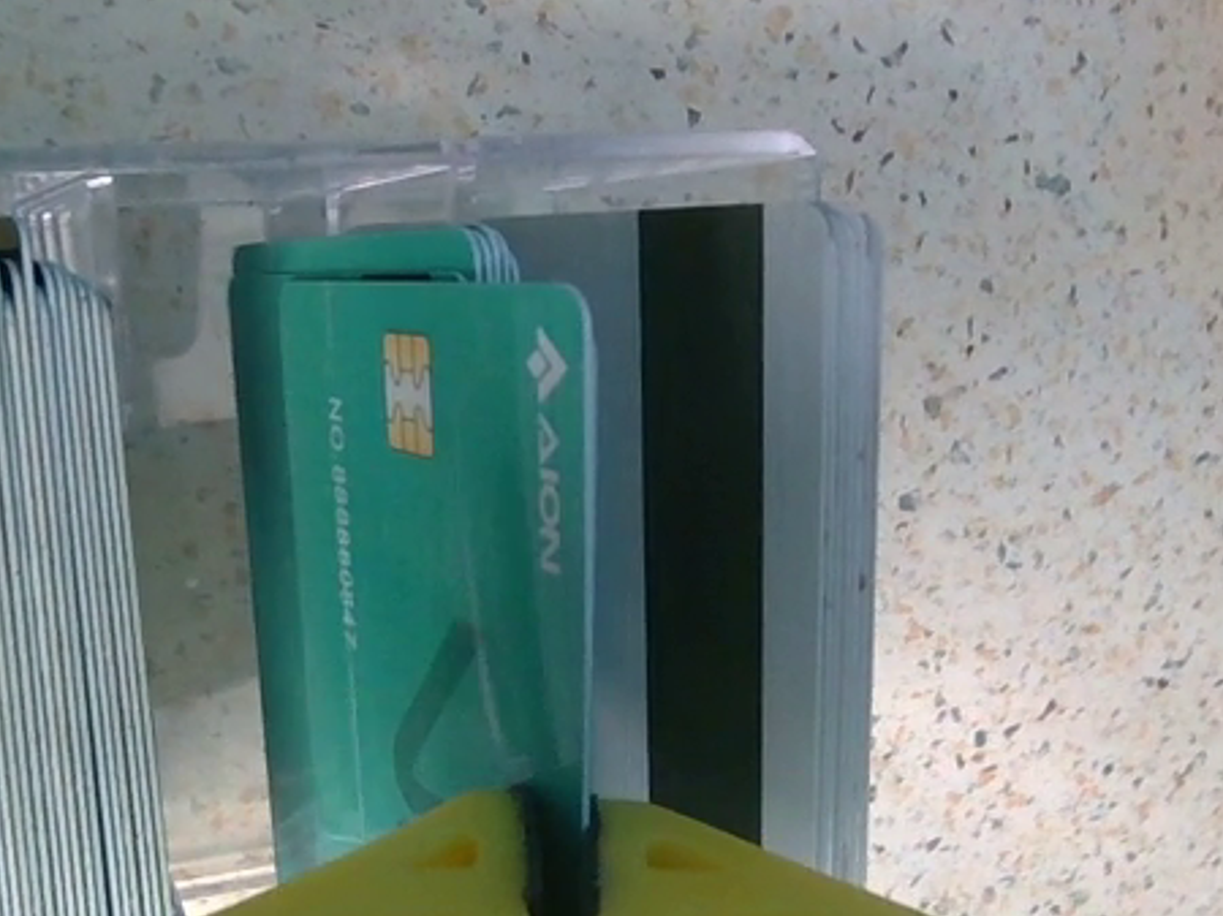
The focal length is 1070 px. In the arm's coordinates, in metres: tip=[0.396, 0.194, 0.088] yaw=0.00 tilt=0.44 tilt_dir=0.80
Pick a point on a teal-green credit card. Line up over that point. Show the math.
Teal-green credit card: at (425, 637)
Where the gripper would land: (408, 613)
Offset right in the picture ~ -0.010 m
Offset up in the picture ~ 0.019 m (measured parallel to the ground, though from here the point appears below the landing spot)
Picture right, in the arm's axes = (cos(yaw), sin(yaw)) = (cos(0.00), sin(0.00)) = (1.000, 0.000)
Picture up, in the arm's axes = (-sin(yaw), cos(yaw)) = (0.000, 1.000)
Move = offset right * picture right + offset up * picture up = -0.010 * (1.000, 0.000) + 0.019 * (0.000, 1.000) = (-0.010, 0.019) m
Goal = tip + move = (0.396, 0.194) + (-0.010, 0.019) = (0.386, 0.213) m
Distance to move = sqrt((-0.010)**2 + 0.019**2) = 0.021 m
Lined up already (within 0.02 m)? 0.021 >= 0.02, so no
